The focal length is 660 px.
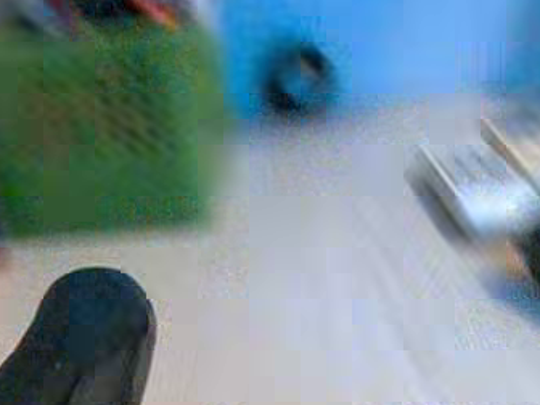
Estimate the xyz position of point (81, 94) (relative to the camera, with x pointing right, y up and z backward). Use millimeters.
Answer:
(-108, 62, -392)

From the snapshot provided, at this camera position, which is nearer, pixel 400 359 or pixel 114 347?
pixel 114 347

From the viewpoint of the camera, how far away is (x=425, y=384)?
0.804 ft

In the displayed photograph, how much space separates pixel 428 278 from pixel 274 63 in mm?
354

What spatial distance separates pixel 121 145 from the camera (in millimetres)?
406

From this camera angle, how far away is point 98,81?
1.274 feet

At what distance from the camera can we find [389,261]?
33.9 centimetres

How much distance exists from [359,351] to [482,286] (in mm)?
75

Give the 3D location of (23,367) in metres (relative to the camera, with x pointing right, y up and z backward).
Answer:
(-0.026, -0.018, -0.070)

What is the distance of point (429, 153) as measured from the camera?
0.421m

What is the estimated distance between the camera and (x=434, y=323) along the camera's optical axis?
0.282 metres

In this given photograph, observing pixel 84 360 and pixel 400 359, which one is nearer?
pixel 84 360

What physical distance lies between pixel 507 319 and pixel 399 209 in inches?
4.95

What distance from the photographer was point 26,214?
42.4 centimetres

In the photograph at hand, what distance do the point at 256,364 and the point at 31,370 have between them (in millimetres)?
210

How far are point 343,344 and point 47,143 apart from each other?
23.0cm

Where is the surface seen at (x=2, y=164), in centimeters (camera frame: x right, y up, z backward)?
(-16.2, 2.2, -41.0)

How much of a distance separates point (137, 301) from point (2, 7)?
1.220ft

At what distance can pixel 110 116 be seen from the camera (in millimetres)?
398

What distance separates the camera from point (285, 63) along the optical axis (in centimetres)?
61.7
